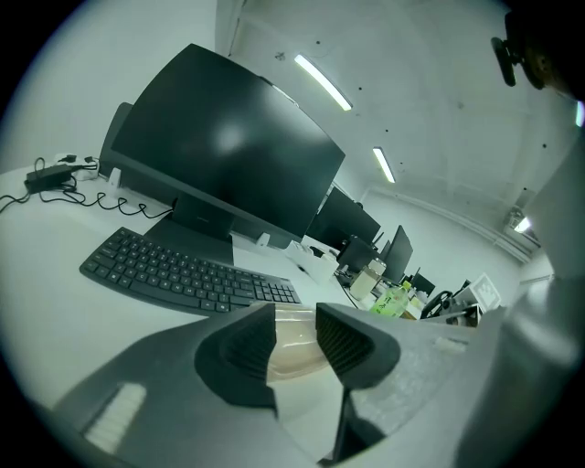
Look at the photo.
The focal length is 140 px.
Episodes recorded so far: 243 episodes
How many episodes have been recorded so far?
So far, 243 episodes have been recorded.
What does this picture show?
It shows a gripper's view of a white office desk with a keyboard and a monitor on it, and more monitors in the background.
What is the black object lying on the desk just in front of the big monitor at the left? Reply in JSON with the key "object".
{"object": "keyboard"}
How far off is pixel (x=406, y=306) from whoever took this picture, in m?
Approx. 0.384 metres.
In this image, is the point at (x=293, y=352) over 0.1 metres away from the camera? Answer yes or no.
Yes.
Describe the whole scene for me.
This is a wide-angle view of a bright office with white walls and strip lights on the ceiling. A large dark monitor and a black keyboard sit on a white desk, with more screens and assorted clutter further back. The dark, ribbed jaws of a gripper reach in from the bottom of the picture.
